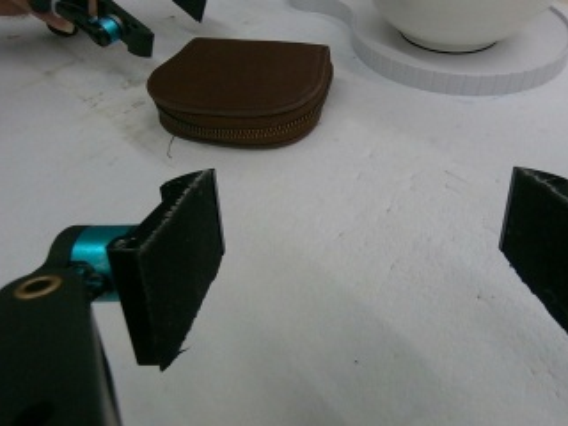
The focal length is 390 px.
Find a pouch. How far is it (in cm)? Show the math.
Pixel: (238, 91)
Endpoints: (147, 88), (325, 96)
Apparent span = √((325 − 147)² + (96 − 88)²) = 178 px
Actual span ≈ 10.3 cm
Depth = focal length × actual span ÷ apparent span = 390 × 10.3 ÷ 178 = 22.6 cm
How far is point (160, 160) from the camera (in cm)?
22.2
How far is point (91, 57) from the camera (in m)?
0.310
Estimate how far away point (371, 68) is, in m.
0.282
